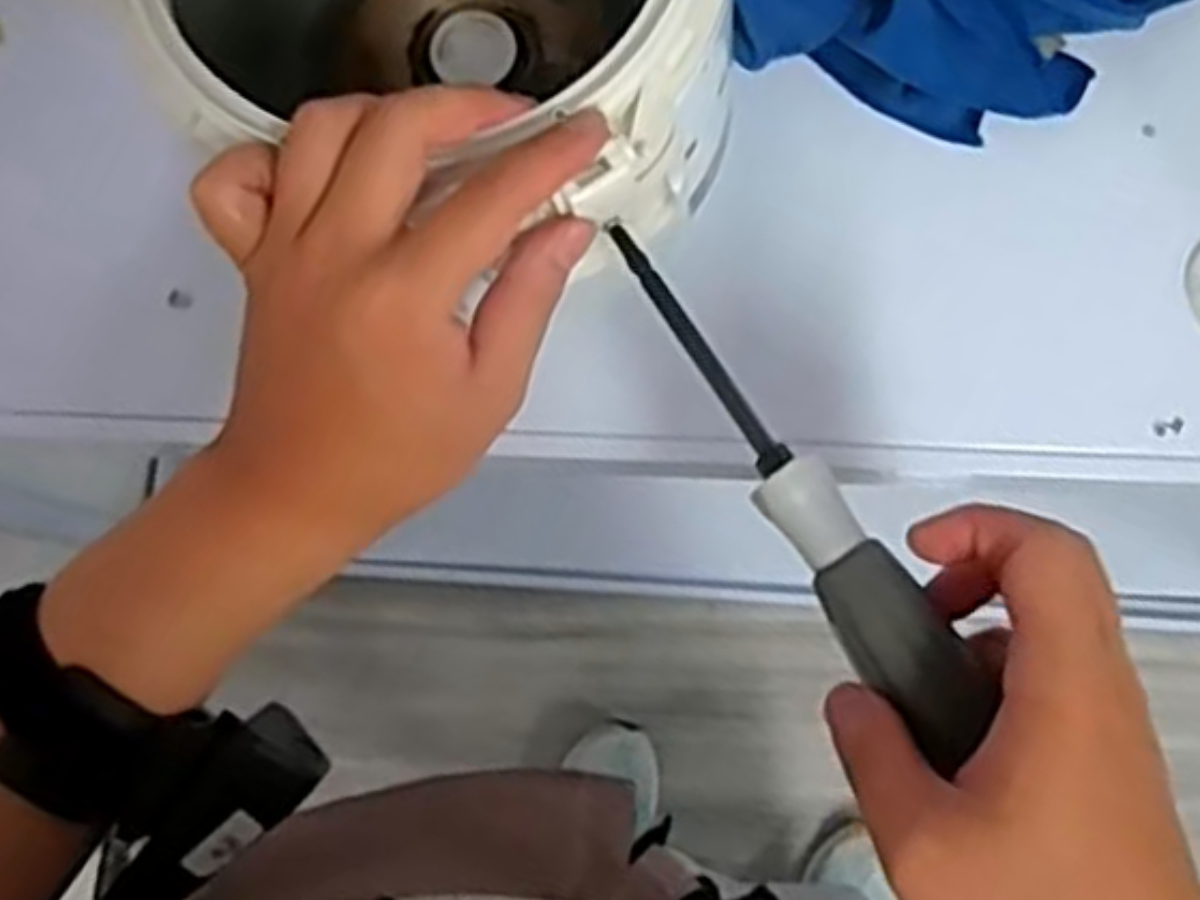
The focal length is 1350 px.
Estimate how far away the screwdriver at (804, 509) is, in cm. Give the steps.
Edges: (604, 235), (994, 710)
Actual size parallel to the image plane ≈ 18.8 cm
Apparent size = √((994 − 604)² + (710 − 235)²) = 615 px
Depth = focal length × actual size ÷ apparent size = 1350 × 18.8 ÷ 615 = 41.3 cm
